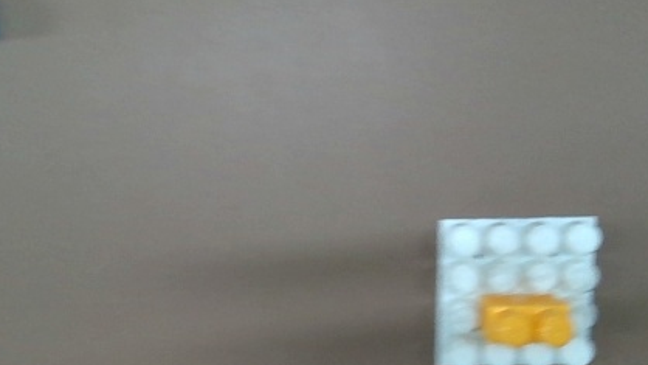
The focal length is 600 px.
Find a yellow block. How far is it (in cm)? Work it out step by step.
Pixel: (517, 320)
Opposite edges: (481, 319), (571, 319)
Size in the image = 571 − 481 = 90 px
Physical size ≈ 6.6 cm
Depth = focal length × physical size ÷ size in the image = 600 × 6.6 ÷ 90 = 44.0 cm
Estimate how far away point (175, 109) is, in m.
0.489
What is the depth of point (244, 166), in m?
0.496
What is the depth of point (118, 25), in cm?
47.9
